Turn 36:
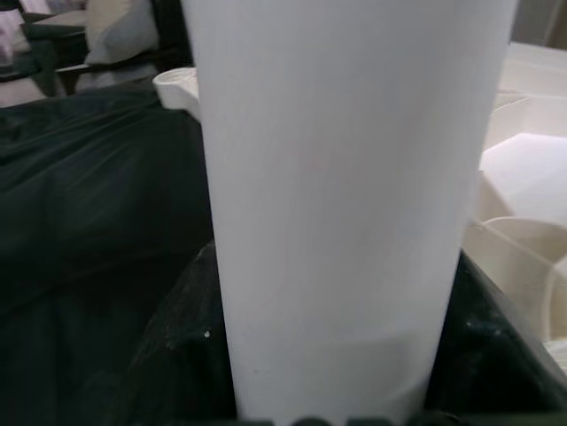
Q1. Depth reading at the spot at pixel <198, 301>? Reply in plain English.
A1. Maybe 0.061 m.

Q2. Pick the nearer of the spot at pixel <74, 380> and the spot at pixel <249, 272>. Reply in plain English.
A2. Looks like the spot at pixel <249, 272>.

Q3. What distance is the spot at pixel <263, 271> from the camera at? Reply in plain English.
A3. Depth: 0.053 m.

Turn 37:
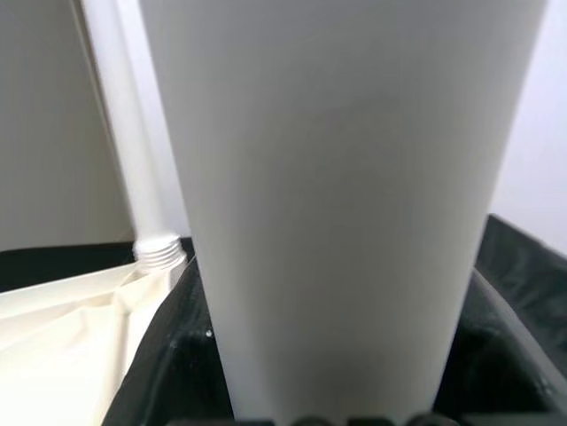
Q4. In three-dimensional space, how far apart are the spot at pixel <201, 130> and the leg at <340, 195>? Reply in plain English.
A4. It comes to 0.022 m.

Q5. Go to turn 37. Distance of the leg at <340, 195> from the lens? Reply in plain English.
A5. That's 0.051 m.

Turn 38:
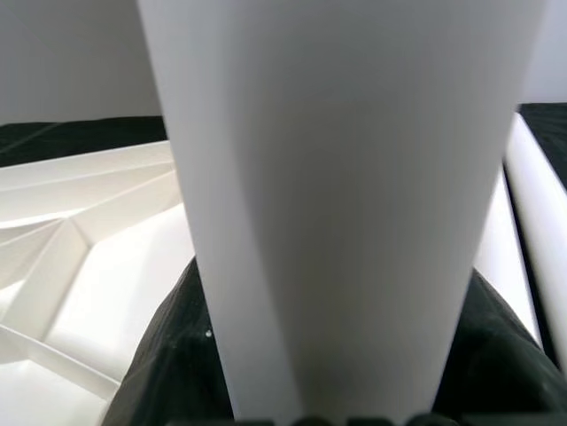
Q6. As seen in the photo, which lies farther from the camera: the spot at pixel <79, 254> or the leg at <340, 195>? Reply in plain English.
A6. The spot at pixel <79, 254> is deeper.

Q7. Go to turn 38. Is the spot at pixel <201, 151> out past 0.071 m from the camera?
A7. no

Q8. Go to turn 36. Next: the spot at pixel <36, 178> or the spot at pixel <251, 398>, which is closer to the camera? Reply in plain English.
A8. Should be the spot at pixel <251, 398>.

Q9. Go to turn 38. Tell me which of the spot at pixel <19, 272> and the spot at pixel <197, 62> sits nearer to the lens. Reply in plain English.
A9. The spot at pixel <197, 62>, by the look of it.

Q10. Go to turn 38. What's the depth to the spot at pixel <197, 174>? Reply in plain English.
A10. Around 0.055 m.

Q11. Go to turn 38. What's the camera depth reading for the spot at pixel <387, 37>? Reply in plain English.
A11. 0.043 m, roughly.

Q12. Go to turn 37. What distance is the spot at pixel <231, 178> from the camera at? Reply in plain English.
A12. It's 0.051 m away.

